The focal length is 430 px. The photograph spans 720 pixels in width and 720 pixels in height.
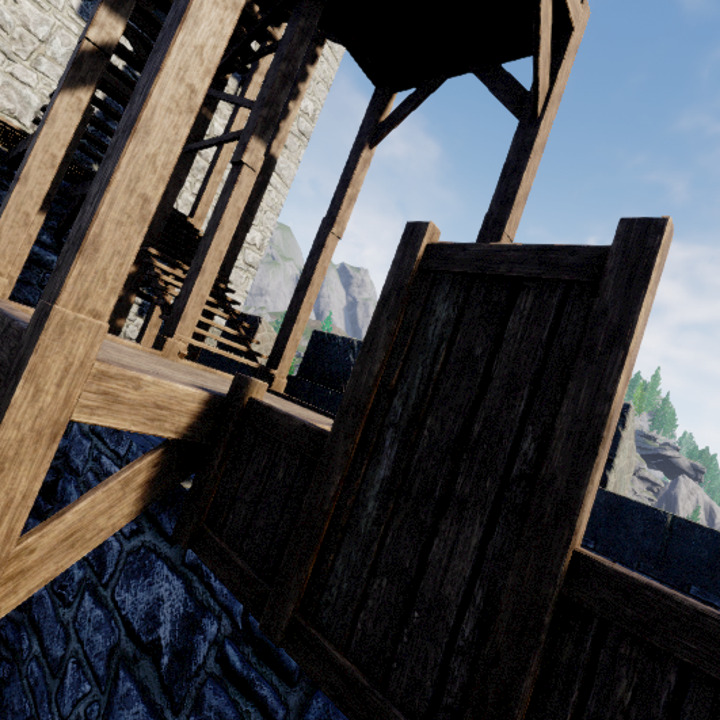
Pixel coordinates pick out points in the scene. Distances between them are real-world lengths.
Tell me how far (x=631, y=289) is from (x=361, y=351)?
47.0 inches

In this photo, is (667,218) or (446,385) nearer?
(667,218)

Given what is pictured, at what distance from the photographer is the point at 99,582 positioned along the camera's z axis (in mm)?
3280

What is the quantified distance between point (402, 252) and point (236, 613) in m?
2.16

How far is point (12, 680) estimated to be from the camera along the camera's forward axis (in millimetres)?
3642

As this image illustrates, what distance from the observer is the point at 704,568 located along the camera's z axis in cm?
400

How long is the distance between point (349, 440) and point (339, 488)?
243 mm

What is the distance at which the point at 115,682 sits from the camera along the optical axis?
2.82 metres

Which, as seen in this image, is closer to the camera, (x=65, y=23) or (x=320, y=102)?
(x=65, y=23)

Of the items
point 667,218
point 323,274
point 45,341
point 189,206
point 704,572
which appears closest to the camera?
point 667,218

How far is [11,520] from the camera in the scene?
2.03 metres

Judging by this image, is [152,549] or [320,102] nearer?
[152,549]

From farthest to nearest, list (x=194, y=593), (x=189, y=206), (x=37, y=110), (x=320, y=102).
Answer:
(x=320, y=102) → (x=189, y=206) → (x=37, y=110) → (x=194, y=593)

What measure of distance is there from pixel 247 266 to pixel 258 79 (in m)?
5.47

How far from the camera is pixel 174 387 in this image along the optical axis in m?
2.50

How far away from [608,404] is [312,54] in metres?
9.93

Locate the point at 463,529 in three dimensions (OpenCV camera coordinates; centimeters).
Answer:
(40, 67, 176)

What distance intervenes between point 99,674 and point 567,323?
145 inches

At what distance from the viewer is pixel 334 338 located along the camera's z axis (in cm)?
789

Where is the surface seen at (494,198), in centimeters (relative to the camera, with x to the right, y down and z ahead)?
(164, -200, 539)

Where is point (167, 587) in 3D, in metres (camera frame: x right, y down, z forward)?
(-1.26, 1.47, 2.79)

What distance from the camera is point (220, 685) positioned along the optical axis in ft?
7.55

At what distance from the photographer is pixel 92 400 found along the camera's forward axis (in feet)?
7.18
